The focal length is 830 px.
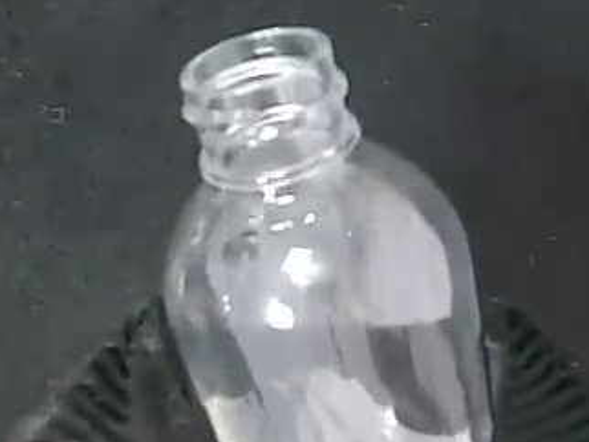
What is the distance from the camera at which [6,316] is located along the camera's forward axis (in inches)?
7.74

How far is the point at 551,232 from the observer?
209 millimetres

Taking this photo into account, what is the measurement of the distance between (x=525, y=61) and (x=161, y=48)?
0.284ft

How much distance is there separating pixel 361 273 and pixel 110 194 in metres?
0.092

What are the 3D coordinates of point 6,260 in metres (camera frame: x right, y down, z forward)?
(-0.066, 0.009, 0.194)

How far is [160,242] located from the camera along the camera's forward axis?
197 mm

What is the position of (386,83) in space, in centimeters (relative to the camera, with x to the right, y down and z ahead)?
(2.2, -3.3, 19.7)

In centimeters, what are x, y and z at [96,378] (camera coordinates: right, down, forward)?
(-2.7, 2.2, 11.5)

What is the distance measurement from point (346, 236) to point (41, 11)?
104mm

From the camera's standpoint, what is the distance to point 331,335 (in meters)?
0.120

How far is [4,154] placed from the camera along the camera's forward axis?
19.0 cm

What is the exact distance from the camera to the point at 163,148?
0.194 metres

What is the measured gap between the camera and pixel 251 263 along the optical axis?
12.1 cm

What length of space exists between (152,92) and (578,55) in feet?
0.337

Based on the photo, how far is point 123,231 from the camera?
19.6 centimetres

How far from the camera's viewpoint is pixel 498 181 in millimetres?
204

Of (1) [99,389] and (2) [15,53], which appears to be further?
(2) [15,53]

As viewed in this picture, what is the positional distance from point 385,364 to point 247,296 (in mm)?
23

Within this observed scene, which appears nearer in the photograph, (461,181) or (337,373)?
(337,373)

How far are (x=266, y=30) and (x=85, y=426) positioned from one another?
11.1cm
